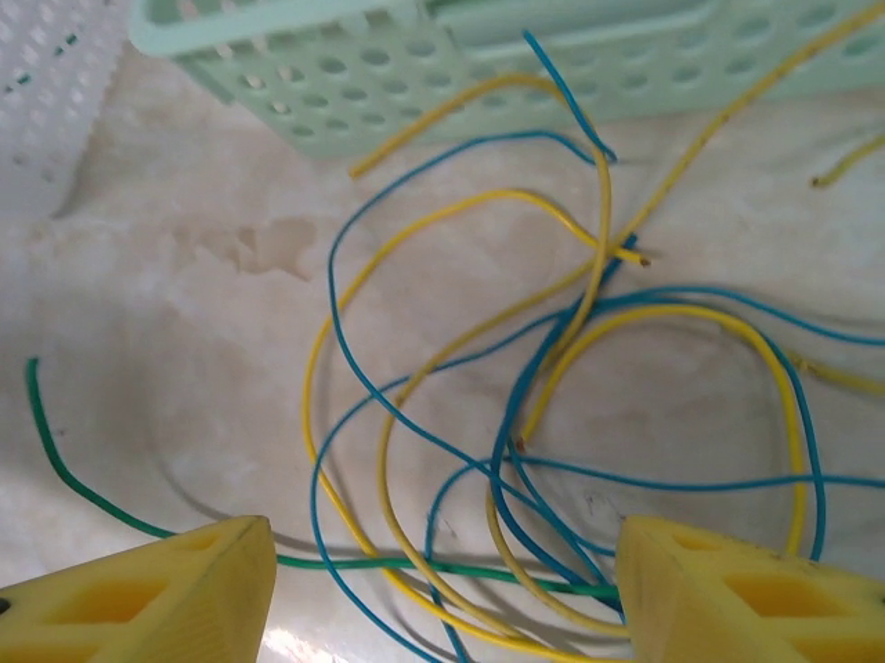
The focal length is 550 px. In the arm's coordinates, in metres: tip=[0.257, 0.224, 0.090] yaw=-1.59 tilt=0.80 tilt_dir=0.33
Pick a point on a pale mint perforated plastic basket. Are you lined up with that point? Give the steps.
Pale mint perforated plastic basket: pixel (336, 72)
Spot straight below the gripper: (530, 522)
Error right in the image ≈ -0.042 m
Error up in the image ≈ 0.131 m
Image right, in the arm's axes = (cos(yaw), sin(yaw)) = (cos(-1.59), sin(-1.59)) = (-0.019, -1.000)
Image up, in the arm's axes = (-sin(yaw), cos(yaw)) = (1.000, -0.019)
Move = error right × image right + error up × image up = -0.042 × (-0.019, -1.000) + 0.131 × (1.000, -0.019) = (0.132, 0.040) m
Target = tip + move = (0.257, 0.224) + (0.132, 0.040) = (0.389, 0.264) m
Distance to move = √(0.132² + 0.040²) = 0.138 m
Lined up (within 0.02 m)? 0.138 ≥ 0.02, so no
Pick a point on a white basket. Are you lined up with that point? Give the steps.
White basket: pixel (60, 44)
Spot straight below the gripper: (530, 522)
Error right in the image ≈ -0.248 m
Error up in the image ≈ 0.250 m
Image right, in the arm's axes = (cos(yaw), sin(yaw)) = (cos(-1.59), sin(-1.59)) = (-0.019, -1.000)
Image up, in the arm's axes = (-sin(yaw), cos(yaw)) = (1.000, -0.019)
Move = error right × image right + error up × image up = -0.248 × (-0.019, -1.000) + 0.250 × (1.000, -0.019) = (0.255, 0.243) m
Target = tip + move = (0.257, 0.224) + (0.255, 0.243) = (0.512, 0.467) m
Distance to move = √(0.255² + 0.243²) = 0.352 m
Lined up (within 0.02 m)? 0.352 ≥ 0.02, so no
